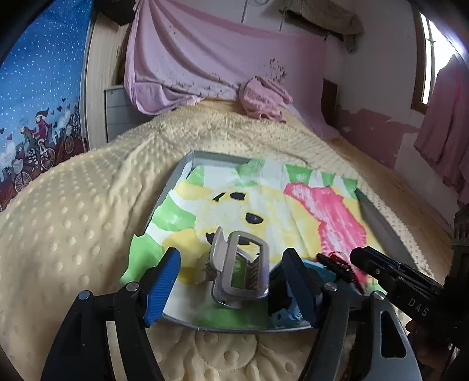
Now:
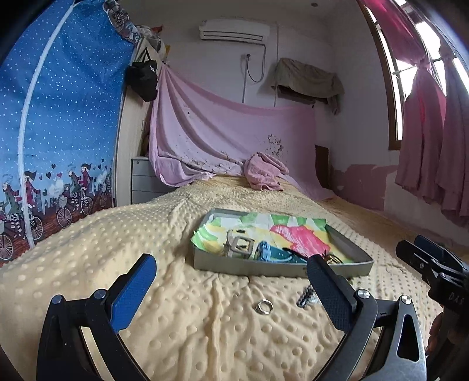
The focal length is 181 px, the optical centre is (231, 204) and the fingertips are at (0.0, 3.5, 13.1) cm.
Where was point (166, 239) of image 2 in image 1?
[95, 239]
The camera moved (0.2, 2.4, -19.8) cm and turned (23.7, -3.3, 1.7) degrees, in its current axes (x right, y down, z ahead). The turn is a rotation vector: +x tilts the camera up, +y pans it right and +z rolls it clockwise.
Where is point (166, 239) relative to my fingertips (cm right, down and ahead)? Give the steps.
Match in image 1: (95, 239)
Lens distortion: large, but it mostly cancels out here
Without the rotation = (95, 239) rotated by (-23.7, 3.3, -1.7) degrees = (89, 330)
Disparity in y = 330 - 239 = 91 px
Pixels from centre = 330 - 204 = 126 px
Depth = (focal length * move down - pixels from centre * move ahead) / disparity = (181 * 2.4 - 126 * (-19.8)) / 91 = (434.4 - (-2494.8)) / 91 = 2929.2 / 91 = 32.2 cm
Right of the camera ≈ -12.4 cm
Down from the camera ≈ 6.5 cm
Offset = (right, down, depth) - fingertips = (-12.4, 6.5, 32.2) - (0.0, 3.5, 13.1) = (-12.4, 3.0, 19.1) cm
Would closing now pinch that exact spot? no
